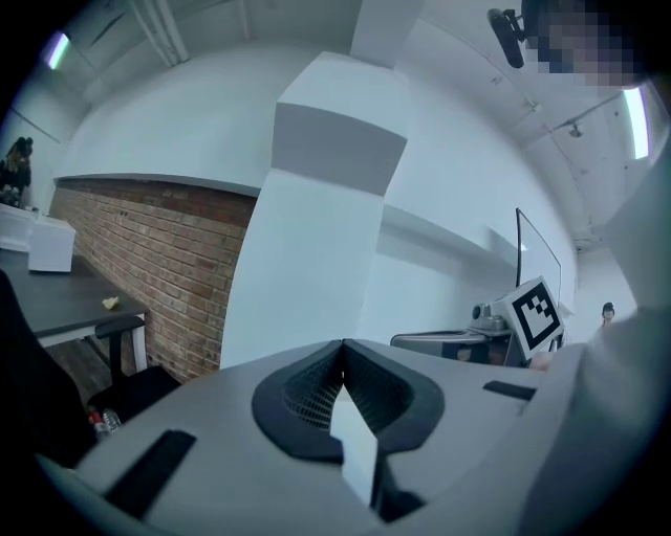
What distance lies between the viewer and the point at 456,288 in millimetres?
763

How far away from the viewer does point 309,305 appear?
0.463 m

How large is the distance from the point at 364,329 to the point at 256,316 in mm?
452

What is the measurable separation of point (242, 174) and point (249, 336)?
579 mm

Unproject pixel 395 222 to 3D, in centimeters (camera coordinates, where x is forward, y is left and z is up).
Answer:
(65.9, -25.1, 19.1)

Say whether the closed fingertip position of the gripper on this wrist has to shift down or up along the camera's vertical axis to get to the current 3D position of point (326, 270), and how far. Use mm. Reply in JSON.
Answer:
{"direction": "up", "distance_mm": 39}

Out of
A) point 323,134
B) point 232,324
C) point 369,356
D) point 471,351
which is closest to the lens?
point 369,356

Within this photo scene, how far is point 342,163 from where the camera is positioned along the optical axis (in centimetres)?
44.1

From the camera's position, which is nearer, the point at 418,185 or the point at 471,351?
the point at 471,351

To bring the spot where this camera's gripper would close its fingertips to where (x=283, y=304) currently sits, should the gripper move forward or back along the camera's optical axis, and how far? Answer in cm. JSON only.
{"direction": "forward", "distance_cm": 34.2}

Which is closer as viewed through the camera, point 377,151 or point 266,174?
point 377,151

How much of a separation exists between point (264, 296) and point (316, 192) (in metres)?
0.367

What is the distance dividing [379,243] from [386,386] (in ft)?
2.204

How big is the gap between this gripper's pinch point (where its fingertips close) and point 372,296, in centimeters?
59.6

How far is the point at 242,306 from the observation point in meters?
0.434

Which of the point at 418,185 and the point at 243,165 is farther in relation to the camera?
the point at 418,185

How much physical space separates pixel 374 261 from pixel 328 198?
0.344m

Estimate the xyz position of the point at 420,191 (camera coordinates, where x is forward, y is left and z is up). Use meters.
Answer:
(0.569, -0.337, 0.307)

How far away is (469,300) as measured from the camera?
77.9cm

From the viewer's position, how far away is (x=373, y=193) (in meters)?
0.504

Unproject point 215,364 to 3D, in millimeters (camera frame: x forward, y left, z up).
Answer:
(563, 584, -472)

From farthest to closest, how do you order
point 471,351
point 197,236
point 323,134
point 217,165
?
point 197,236 > point 217,165 > point 323,134 > point 471,351

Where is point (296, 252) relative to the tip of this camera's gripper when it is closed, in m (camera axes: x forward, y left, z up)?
(0.355, 0.136, 0.093)

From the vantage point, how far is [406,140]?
370mm

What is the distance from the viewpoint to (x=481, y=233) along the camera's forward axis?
0.621 m

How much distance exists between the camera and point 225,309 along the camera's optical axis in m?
0.593

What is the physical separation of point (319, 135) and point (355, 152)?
0.392 feet
